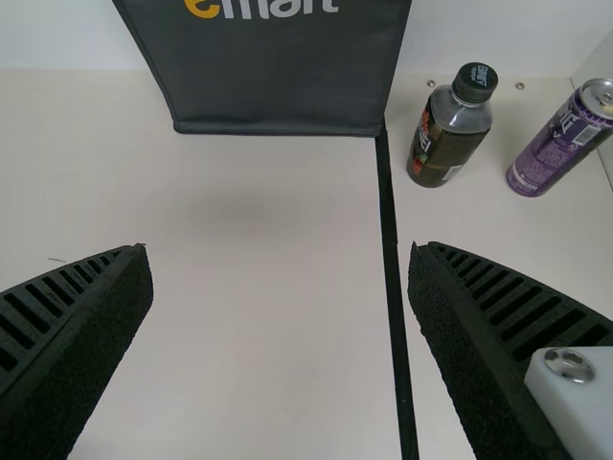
The physical width of the bottle comes out to 7 centimeters.
The camera sees the black strip at a depth of 46 centimeters.
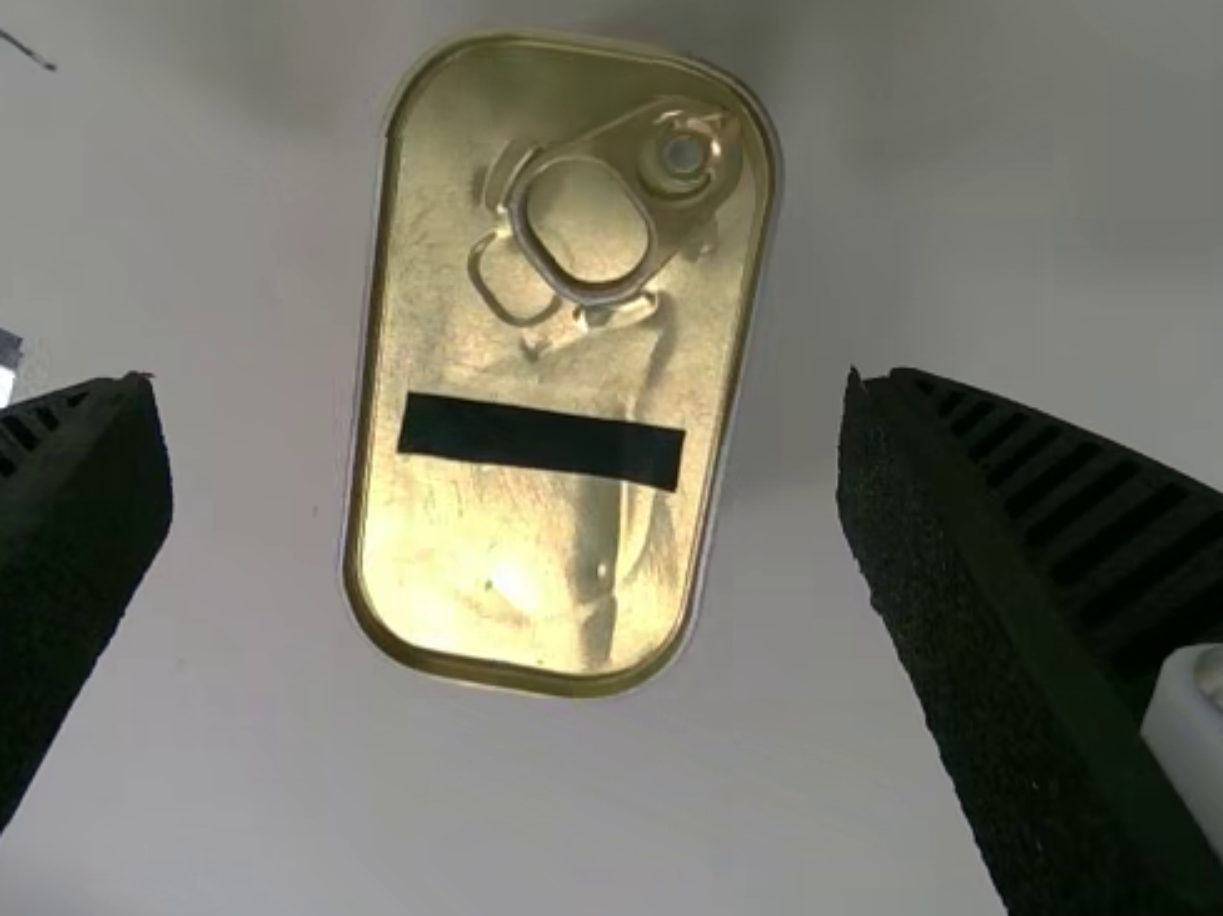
The physical width of the gold tin comes out to 6 centimeters.
The camera sees the gold tin at a depth of 15 centimeters.
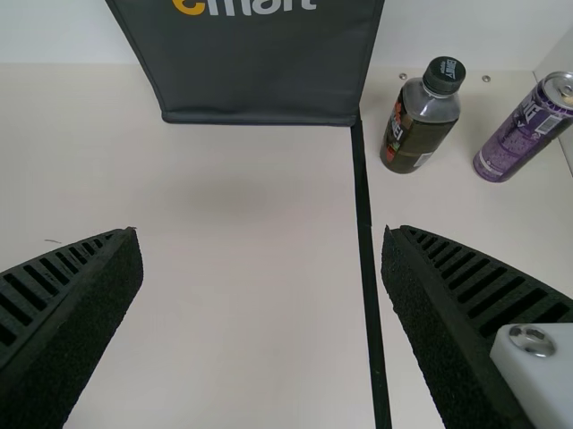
The camera sees the bottle at a depth of 40 centimeters.
